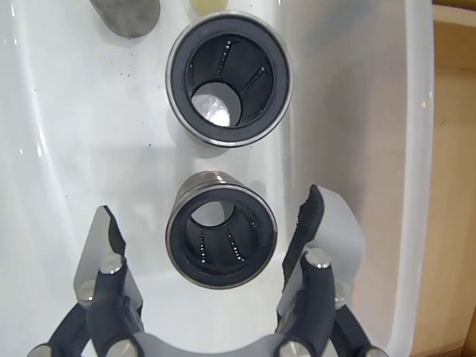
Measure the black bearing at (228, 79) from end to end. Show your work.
Real size: about 5.0 cm
Opposite edges: (212, 15), (244, 144)
Size in the image = sqrt((244 - 212)^2 + (144 - 15)^2) = 133 px
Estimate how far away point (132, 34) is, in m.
0.14
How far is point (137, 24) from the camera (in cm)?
12.9
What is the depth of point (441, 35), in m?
0.11
